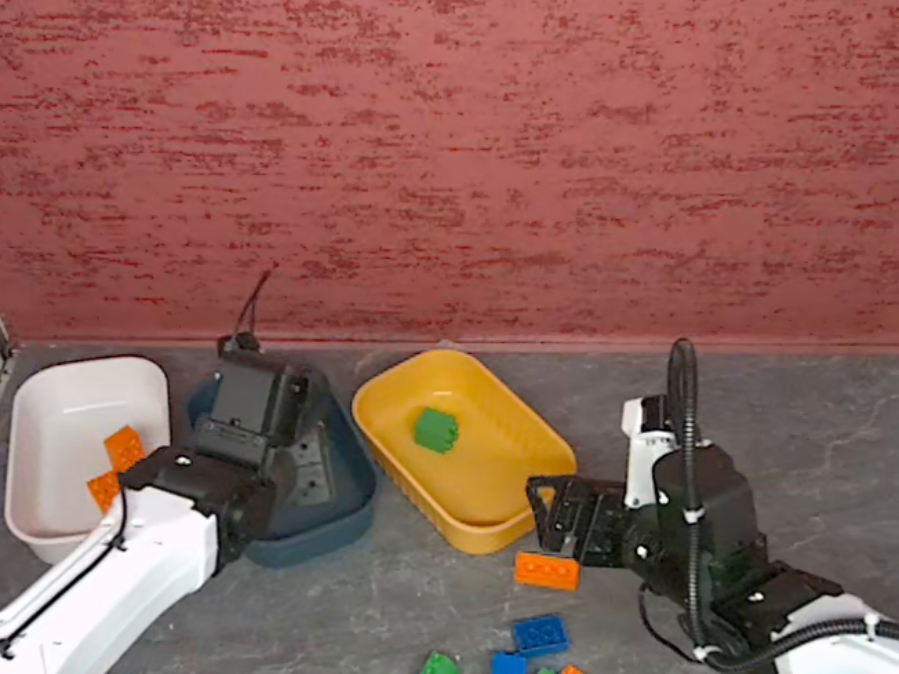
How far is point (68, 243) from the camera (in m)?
1.153
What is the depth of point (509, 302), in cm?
121.5
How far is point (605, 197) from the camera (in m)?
1.092
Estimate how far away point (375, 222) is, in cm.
112.1
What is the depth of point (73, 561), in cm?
55.4
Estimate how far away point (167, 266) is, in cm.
118.0
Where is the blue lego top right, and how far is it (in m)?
(534, 636), 0.975 m
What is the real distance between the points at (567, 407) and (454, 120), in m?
0.362
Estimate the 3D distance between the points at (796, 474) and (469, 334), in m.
0.426
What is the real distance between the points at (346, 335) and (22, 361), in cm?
40.7
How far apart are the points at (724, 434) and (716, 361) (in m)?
0.124
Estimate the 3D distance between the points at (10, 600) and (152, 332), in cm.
39.4
